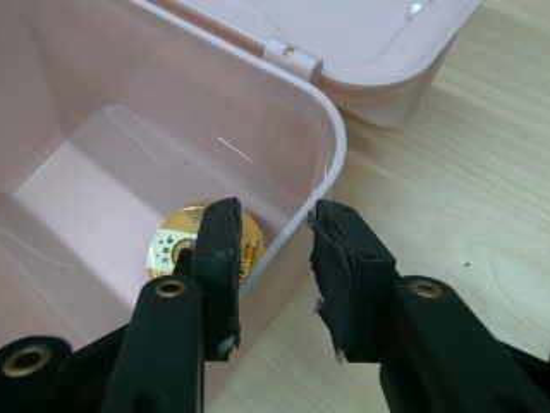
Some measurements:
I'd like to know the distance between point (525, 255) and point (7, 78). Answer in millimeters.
330 mm.

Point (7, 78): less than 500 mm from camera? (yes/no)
Yes.

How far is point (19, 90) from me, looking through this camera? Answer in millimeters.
232 mm.

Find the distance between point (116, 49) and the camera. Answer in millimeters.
217 mm.

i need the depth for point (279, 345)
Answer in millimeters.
215 mm.

